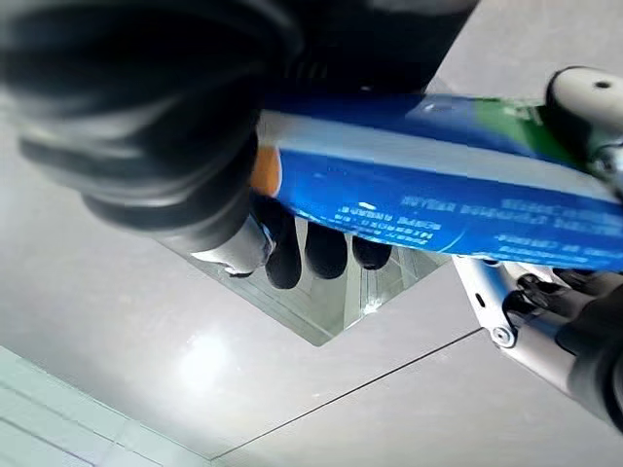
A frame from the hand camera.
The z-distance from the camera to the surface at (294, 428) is 38.7 inches.
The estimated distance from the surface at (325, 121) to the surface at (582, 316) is 8.9 inches.
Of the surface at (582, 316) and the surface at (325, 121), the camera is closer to the surface at (325, 121).
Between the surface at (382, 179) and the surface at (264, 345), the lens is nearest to the surface at (382, 179).
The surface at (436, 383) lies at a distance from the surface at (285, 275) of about 29.9 inches.
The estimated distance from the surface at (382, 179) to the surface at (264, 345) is 29.1 inches.
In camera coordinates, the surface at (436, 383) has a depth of 29.0 inches.
